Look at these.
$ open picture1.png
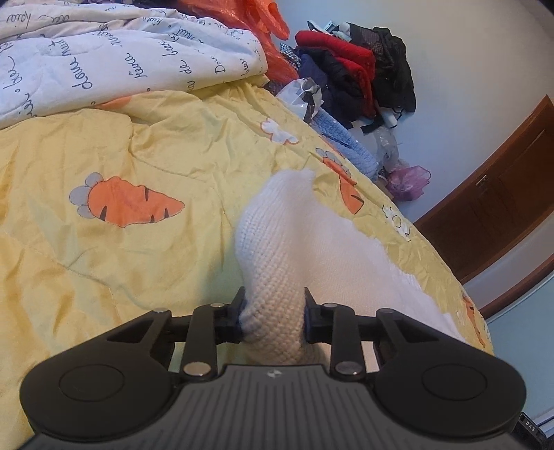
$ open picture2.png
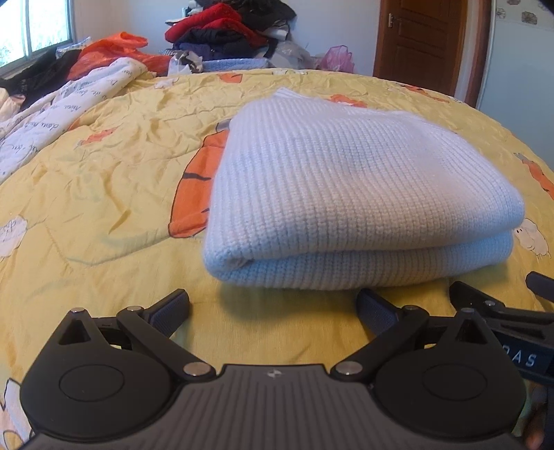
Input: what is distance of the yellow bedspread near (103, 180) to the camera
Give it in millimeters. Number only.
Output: 227
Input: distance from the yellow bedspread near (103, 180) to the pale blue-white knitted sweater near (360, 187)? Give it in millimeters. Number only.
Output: 246
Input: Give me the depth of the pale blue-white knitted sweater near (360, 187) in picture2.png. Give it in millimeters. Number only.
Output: 133
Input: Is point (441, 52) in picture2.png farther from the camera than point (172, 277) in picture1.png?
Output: yes
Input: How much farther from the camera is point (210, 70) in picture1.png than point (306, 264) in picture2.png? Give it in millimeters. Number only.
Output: 175
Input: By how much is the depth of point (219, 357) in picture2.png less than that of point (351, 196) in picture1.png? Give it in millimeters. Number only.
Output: 296
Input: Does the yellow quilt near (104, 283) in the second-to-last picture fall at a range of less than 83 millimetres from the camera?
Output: no
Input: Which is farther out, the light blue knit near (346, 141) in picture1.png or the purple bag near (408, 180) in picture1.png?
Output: purple bag
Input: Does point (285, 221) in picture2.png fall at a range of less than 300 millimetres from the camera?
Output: yes
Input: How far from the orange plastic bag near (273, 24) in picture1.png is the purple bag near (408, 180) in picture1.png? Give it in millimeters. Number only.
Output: 1569
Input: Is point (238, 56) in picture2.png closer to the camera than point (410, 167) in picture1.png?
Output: yes
